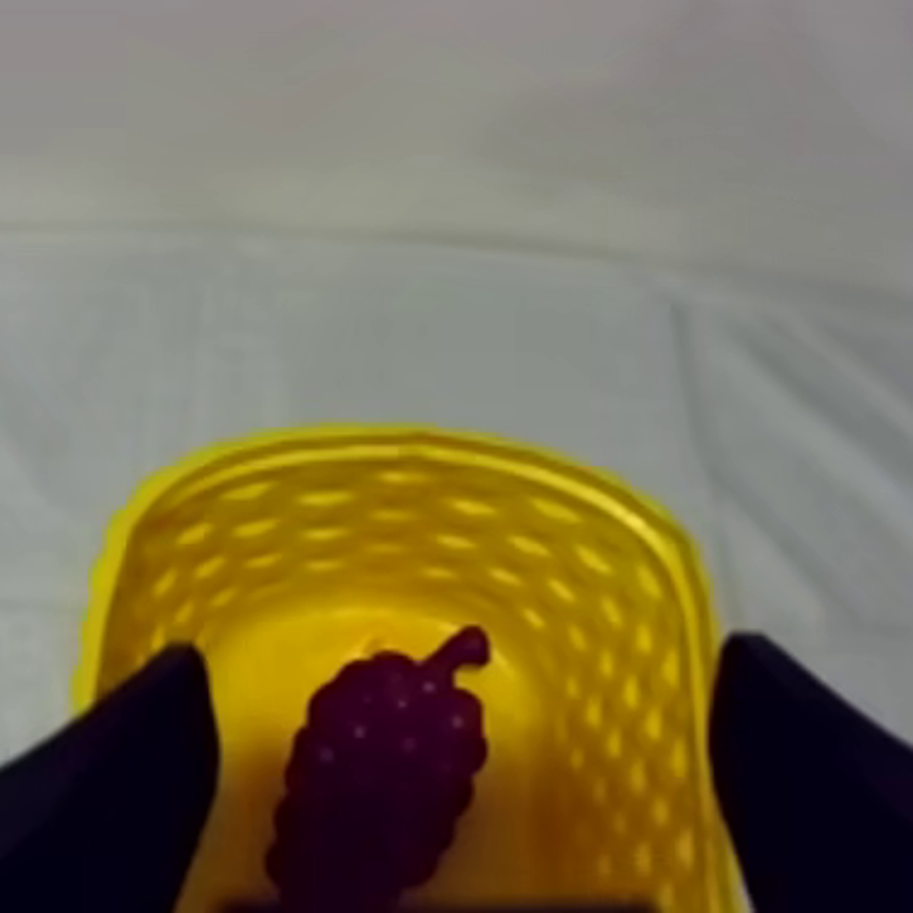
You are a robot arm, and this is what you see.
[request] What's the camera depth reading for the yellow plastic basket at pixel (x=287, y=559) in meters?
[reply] 0.324
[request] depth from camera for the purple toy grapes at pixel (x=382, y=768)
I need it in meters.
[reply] 0.319
